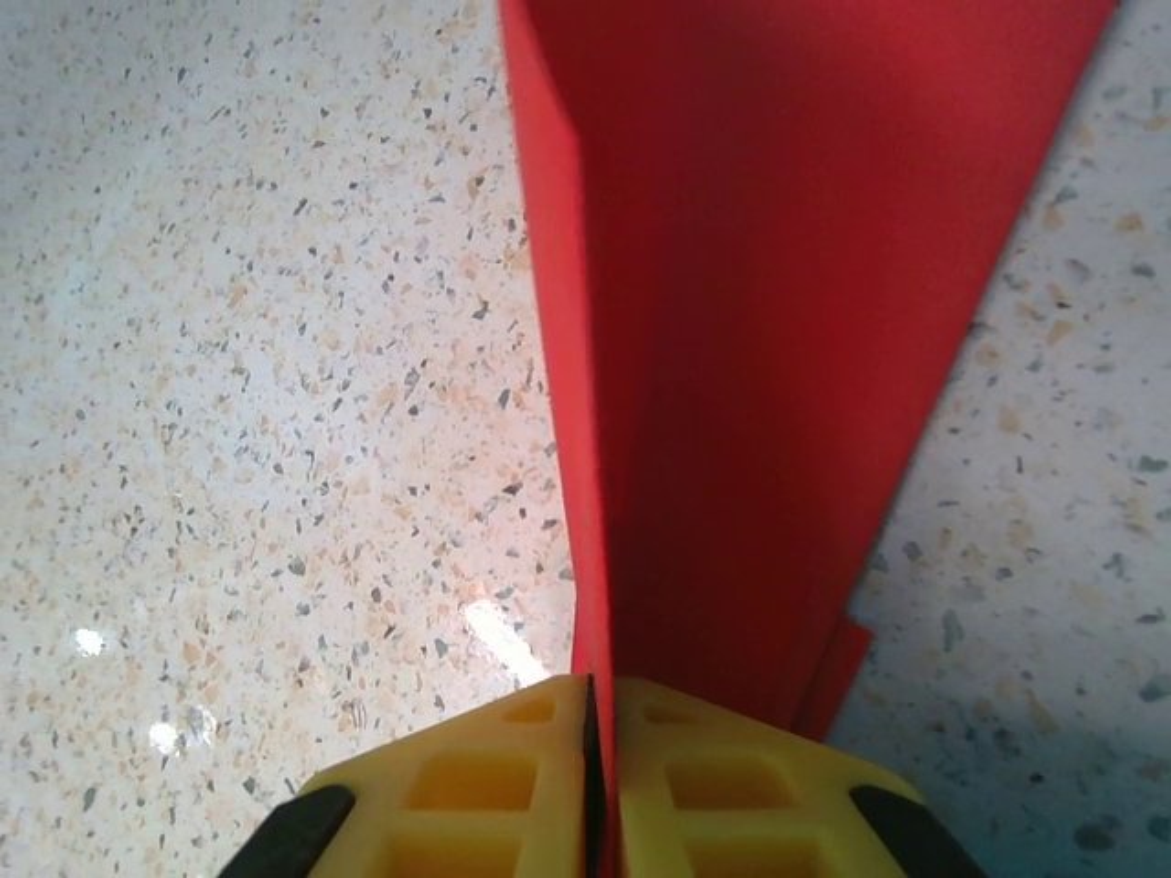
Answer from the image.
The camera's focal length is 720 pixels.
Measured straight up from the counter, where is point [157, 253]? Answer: It's 0.0 centimetres up.
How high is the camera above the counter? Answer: The camera is at 9.6 centimetres.
